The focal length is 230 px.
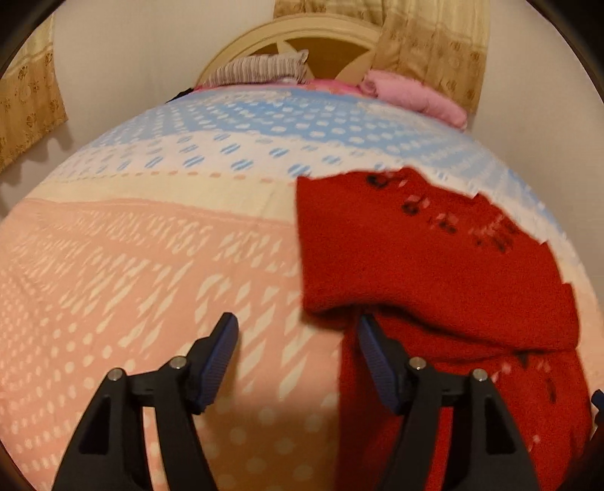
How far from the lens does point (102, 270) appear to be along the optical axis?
15.3 cm

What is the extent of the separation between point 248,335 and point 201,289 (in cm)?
5.0

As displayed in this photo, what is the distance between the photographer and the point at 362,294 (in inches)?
5.13

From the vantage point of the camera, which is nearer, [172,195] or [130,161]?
[172,195]

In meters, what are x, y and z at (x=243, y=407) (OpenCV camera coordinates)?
(-0.027, 0.080, 0.103)

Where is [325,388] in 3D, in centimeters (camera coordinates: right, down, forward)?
(1.7, 7.2, 11.3)

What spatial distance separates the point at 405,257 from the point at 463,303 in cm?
5.8

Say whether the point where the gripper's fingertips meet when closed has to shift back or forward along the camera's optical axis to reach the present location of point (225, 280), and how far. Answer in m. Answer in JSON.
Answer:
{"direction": "forward", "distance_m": 0.028}

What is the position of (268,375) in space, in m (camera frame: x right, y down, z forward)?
(-0.015, 0.066, 0.116)

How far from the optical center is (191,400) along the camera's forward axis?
0.199 ft

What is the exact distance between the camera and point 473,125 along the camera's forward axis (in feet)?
3.765

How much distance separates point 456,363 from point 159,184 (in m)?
0.345

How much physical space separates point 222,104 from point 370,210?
664 millimetres

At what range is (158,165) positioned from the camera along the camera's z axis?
276 millimetres

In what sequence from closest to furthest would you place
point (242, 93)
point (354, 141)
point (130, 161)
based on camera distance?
point (130, 161) → point (354, 141) → point (242, 93)

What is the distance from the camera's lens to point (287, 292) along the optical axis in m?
0.156

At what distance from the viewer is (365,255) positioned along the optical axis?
0.518ft

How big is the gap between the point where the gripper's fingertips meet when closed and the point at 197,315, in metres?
0.064

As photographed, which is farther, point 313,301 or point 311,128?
point 311,128

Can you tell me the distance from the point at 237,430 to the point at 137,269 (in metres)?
0.143

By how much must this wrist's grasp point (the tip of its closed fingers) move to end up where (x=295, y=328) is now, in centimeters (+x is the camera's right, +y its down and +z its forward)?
(0.0, 0.9, 0.7)

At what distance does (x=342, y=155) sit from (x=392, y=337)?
0.280 m

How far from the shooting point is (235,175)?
10.10 inches

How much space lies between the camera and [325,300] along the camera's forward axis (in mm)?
135

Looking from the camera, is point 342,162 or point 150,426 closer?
point 150,426

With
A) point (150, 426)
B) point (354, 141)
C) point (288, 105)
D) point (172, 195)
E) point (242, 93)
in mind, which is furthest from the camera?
point (242, 93)

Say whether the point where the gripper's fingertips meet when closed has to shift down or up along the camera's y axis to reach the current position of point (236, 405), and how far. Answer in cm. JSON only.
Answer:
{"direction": "down", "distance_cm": 4.4}
